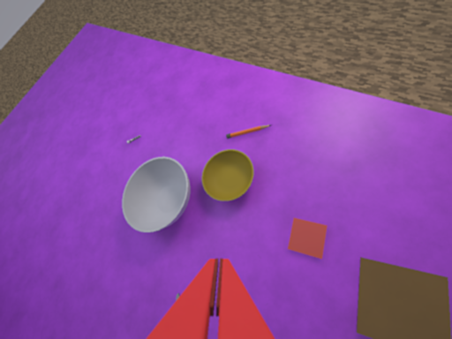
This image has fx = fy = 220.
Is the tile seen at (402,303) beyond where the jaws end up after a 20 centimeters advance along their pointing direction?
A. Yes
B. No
B
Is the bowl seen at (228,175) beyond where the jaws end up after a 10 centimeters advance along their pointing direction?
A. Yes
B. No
A
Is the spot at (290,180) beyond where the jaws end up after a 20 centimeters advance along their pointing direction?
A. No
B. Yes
B
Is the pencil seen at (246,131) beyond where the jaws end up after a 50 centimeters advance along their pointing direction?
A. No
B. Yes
A
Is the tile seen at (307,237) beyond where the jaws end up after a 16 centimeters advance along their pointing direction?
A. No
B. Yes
B
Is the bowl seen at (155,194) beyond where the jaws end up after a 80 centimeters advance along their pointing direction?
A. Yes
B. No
B
